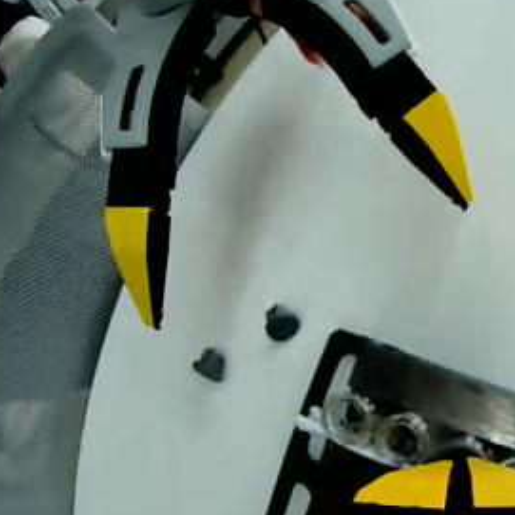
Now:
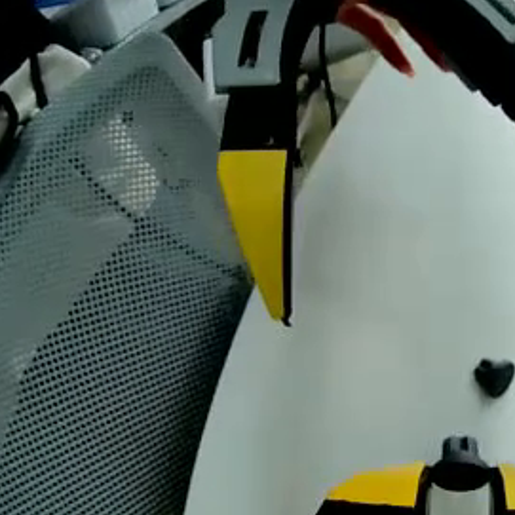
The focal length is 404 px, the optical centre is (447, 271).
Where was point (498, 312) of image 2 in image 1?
[313, 259]
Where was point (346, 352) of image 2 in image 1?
[197, 272]
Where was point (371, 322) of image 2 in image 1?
[219, 249]
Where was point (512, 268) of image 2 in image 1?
[344, 216]
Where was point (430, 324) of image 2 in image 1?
[258, 259]
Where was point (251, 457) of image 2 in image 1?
[130, 343]
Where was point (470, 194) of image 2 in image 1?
[342, 128]
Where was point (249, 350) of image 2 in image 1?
hidden
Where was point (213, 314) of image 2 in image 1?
hidden
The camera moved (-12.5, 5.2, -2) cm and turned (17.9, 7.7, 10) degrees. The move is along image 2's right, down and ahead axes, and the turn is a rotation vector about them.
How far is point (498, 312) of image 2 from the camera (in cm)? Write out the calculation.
Match in image 1: (313, 259)
Lens distortion: too large to triangulate
Depth ≈ 21.6 cm
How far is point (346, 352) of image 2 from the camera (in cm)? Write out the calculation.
Match in image 1: (197, 272)
Lens distortion: too large to triangulate
Depth ≈ 20.3 cm
